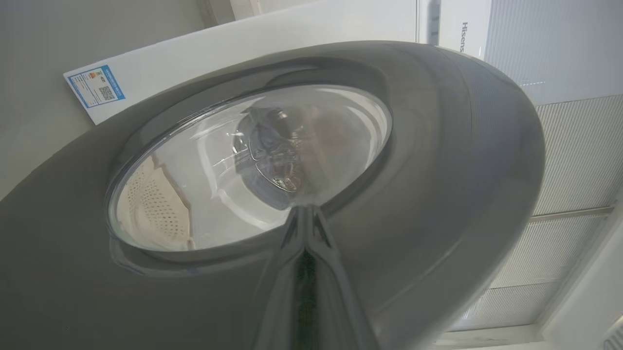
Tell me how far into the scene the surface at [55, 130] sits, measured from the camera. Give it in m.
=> ~0.428 metres
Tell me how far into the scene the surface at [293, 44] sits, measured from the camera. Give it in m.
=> ~0.396 metres
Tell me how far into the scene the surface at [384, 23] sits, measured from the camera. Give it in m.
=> ~0.377 metres
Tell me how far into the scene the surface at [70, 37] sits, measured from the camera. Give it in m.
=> ~0.464 metres
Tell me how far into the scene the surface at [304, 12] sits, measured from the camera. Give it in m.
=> ~0.372 metres
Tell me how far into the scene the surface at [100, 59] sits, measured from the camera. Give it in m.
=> ~0.512 metres
